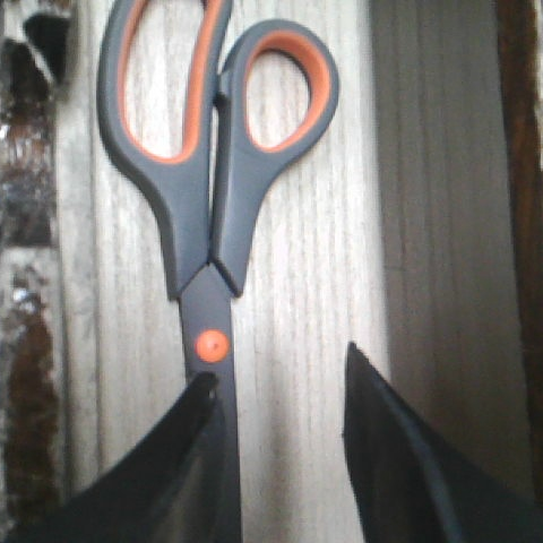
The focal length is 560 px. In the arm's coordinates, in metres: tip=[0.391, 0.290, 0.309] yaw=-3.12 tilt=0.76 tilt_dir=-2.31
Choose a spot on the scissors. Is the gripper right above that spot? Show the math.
Scissors: at (206, 242)
Going straight down, the gripper lands at: (178, 394)
Gap right in the image: about 0.004 m
Gap up in the image: about 0.045 m
Image right, in the arm's axes = (cos(yaw), sin(yaw)) = (cos(-3.12), sin(-3.12)) = (-1.000, -0.022)
Image up, in the arm's axes = (-sin(yaw), cos(yaw)) = (0.022, -1.000)
Move = gap right * image right + gap up * image up = 0.004 * (-1.000, -0.022) + 0.045 * (0.022, -1.000) = (-0.003, -0.045) m
Target = tip + move = (0.391, 0.290) + (-0.003, -0.045) = (0.388, 0.245) m
Length of the move = sqrt((-0.003)^2 + (-0.045)^2) = 0.045 m
Lined up (within 0.02 m)? 0.045 >= 0.02, so no
